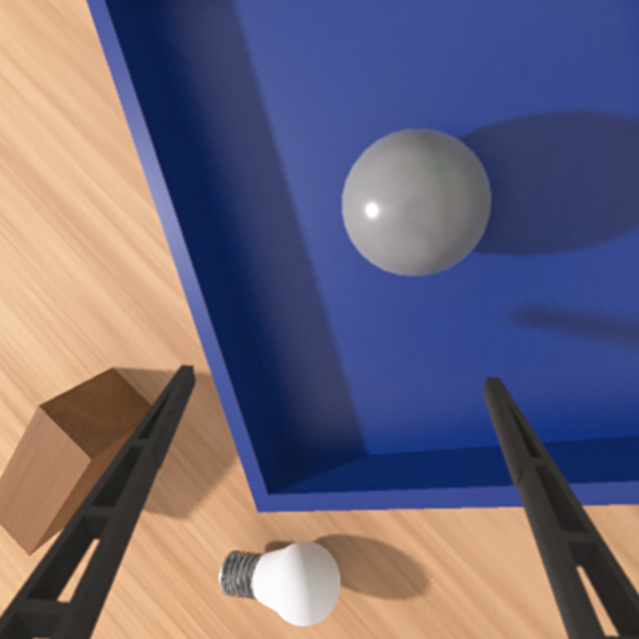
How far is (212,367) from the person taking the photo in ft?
0.55

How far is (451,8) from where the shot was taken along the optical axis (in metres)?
0.13

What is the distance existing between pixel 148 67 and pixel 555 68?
127 millimetres

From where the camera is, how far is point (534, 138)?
0.13 m

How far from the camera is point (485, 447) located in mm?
163

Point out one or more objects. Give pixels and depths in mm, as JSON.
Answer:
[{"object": "ball", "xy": [416, 201], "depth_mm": 109}, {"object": "tray", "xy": [488, 52], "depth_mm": 127}, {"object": "block", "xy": [64, 456], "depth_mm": 189}, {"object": "bulb", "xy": [286, 580], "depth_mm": 185}]

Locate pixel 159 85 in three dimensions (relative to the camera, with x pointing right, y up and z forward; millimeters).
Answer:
(-55, 81, 157)

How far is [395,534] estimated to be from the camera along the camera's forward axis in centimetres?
19.1

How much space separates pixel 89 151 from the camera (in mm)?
189

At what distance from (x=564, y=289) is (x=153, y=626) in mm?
266

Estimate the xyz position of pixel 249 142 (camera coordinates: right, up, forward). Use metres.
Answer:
(-0.025, 0.062, 0.160)

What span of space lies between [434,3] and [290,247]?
8.7 centimetres

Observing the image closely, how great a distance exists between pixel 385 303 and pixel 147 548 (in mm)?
184

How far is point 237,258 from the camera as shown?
0.577ft

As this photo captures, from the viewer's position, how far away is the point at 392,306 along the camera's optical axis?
0.16 m
